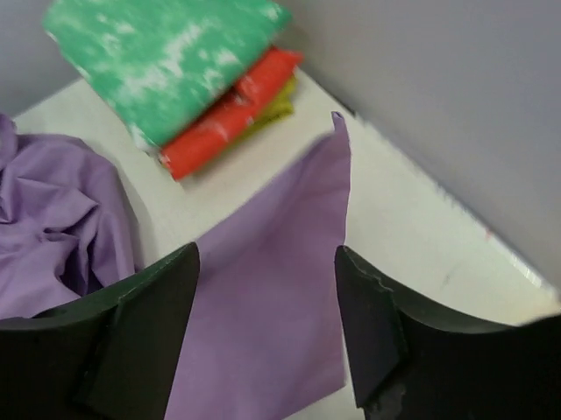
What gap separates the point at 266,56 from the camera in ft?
1.439

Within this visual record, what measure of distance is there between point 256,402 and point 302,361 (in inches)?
2.40

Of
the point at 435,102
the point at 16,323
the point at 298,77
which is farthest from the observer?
the point at 298,77

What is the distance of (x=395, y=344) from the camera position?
0.073 m

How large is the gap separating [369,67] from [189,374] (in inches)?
15.21

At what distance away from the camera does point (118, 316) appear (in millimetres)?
77

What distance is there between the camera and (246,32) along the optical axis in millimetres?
418

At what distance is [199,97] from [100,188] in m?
0.191

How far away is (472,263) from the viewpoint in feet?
1.239

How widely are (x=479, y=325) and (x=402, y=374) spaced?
1.8 centimetres

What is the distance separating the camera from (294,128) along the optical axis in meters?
0.504

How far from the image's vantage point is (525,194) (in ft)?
1.002

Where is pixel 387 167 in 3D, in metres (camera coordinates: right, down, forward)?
(0.139, -0.063, 0.450)

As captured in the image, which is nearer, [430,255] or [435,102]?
[435,102]

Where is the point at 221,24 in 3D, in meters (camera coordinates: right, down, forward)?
(-0.077, -0.245, 0.438)

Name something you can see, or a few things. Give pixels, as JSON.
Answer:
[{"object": "purple leg", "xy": [264, 289]}]

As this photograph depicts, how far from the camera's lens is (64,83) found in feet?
2.174

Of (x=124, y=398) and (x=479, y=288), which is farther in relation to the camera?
(x=479, y=288)
